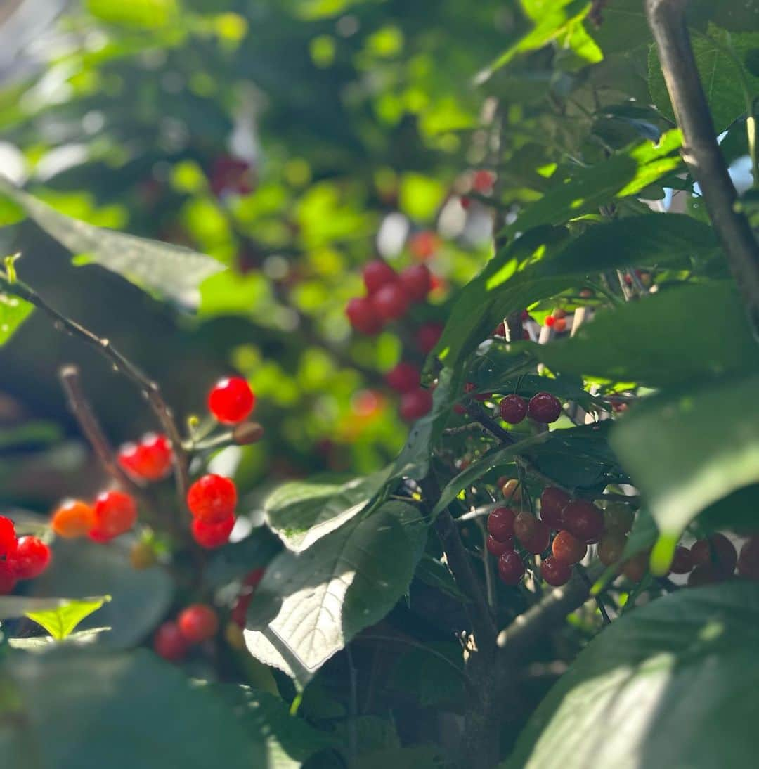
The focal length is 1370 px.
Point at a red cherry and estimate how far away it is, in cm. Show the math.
Pixel: (212, 498)
Opposite edges: (189, 507), (236, 488)
Size in pixels = sqrt((236 - 189)**2 + (507 - 488)**2) = 51 px
Real size ~ 1.2 cm
Depth = focal length * real size / size in pixels = 1370 * 1.2 / 51 = 32.2 cm
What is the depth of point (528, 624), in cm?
28.5
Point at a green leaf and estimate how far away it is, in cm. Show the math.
Pixel: (334, 590)
Opposite edges: (254, 656), (418, 516)
Size in pixels = sqrt((418 - 254)**2 + (656 - 516)**2) = 216 px
Real size ~ 4.3 cm
Depth = focal length * real size / size in pixels = 1370 * 4.3 / 216 = 27.3 cm
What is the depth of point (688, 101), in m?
0.241
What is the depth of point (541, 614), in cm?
28.7
